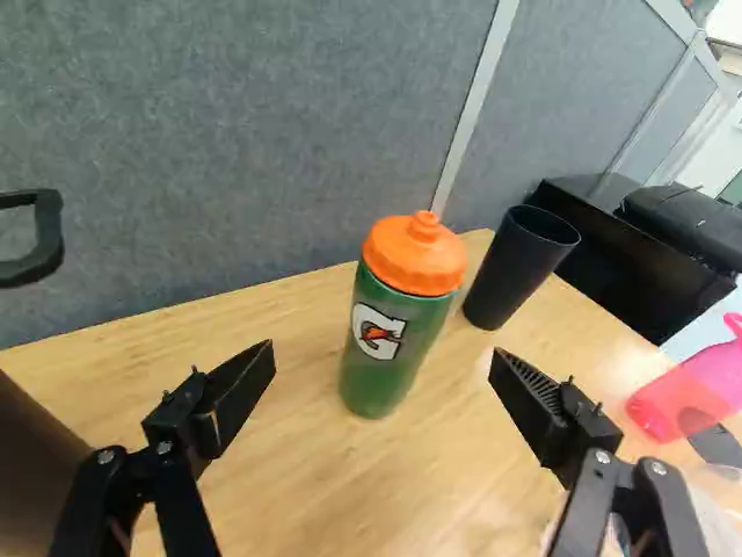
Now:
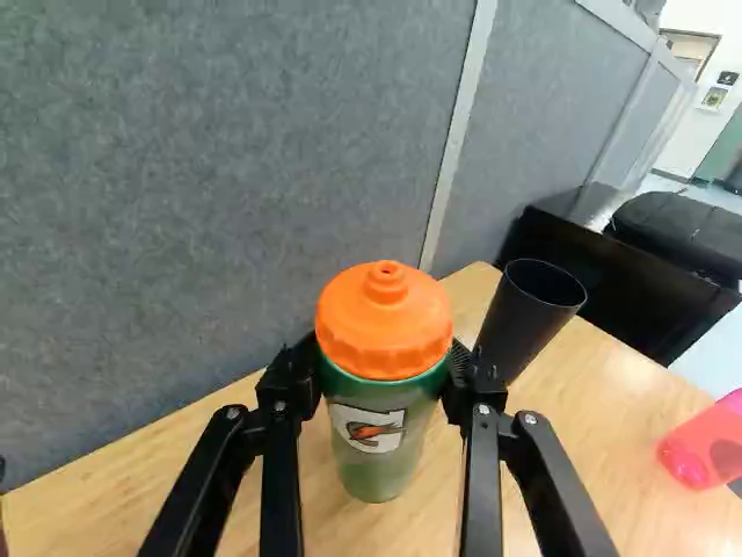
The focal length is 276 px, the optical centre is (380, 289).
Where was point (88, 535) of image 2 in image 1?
[95, 385]
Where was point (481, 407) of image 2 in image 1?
moved
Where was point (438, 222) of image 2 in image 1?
[452, 176]
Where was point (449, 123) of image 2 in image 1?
[475, 69]
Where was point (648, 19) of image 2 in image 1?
[695, 16]
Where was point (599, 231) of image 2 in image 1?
[611, 213]
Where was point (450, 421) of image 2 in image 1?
moved
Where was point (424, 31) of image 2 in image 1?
out of view
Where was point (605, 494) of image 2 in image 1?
hidden
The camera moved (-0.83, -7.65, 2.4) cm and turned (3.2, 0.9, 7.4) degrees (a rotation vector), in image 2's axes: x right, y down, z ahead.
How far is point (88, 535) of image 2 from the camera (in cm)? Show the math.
In image 1: (95, 385)
Lens distortion: too large to triangulate
Estimated depth ≈ 23.3 cm
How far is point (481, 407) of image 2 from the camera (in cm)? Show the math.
In image 1: it moved, so can't triangulate
Estimated depth ≈ 12.2 cm
